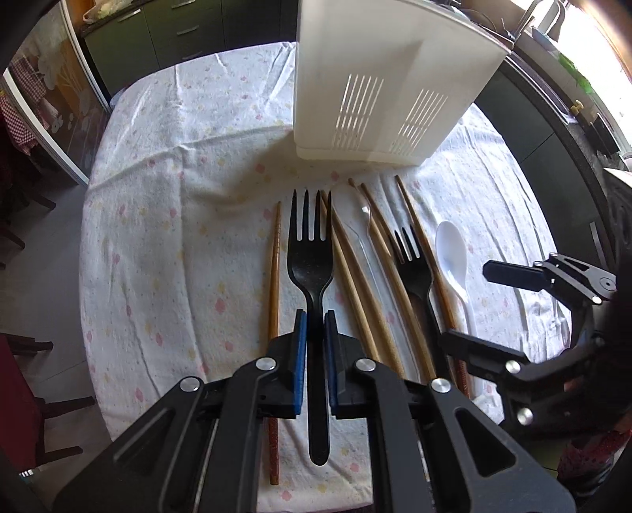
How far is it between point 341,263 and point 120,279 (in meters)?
0.19

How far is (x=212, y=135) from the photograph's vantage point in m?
0.21

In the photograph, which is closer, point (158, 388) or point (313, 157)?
point (158, 388)

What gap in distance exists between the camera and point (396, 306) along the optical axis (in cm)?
17.8

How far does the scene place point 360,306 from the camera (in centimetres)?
17.3

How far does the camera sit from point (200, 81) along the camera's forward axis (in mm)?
237

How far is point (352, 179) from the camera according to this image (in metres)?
0.20

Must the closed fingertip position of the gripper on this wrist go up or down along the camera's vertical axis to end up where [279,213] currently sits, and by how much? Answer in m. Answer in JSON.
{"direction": "up", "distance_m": 0.070}

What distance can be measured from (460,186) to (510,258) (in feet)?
0.33

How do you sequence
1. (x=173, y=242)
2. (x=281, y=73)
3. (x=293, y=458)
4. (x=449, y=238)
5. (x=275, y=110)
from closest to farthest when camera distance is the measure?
(x=293, y=458) → (x=173, y=242) → (x=449, y=238) → (x=275, y=110) → (x=281, y=73)

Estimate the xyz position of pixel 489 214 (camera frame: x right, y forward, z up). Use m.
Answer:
(0.199, 0.220, 0.050)

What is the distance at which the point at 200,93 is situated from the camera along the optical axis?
0.23 meters

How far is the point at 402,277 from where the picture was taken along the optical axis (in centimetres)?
18.3

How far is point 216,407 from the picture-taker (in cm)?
6.3

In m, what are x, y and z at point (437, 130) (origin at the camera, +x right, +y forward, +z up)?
(0.104, 0.165, 0.109)

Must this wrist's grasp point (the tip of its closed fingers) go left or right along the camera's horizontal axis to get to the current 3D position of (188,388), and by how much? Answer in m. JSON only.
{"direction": "left", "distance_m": 0.040}

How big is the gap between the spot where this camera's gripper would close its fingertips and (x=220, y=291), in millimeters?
78

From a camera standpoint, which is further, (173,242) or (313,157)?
(313,157)

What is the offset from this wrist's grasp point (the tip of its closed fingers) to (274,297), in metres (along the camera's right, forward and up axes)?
(-0.028, 0.038, 0.007)

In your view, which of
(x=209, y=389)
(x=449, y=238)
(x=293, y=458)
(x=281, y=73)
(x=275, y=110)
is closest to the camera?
(x=209, y=389)

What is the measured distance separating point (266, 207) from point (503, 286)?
24.5 centimetres

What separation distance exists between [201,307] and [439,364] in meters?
0.19

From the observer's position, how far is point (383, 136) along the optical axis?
17.7cm

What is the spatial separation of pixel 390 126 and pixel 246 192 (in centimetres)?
13.0

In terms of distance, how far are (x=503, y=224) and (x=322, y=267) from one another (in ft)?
0.79

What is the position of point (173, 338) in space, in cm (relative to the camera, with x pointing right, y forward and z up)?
(-10.4, 15.2, -5.9)

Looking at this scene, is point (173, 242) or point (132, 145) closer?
point (173, 242)
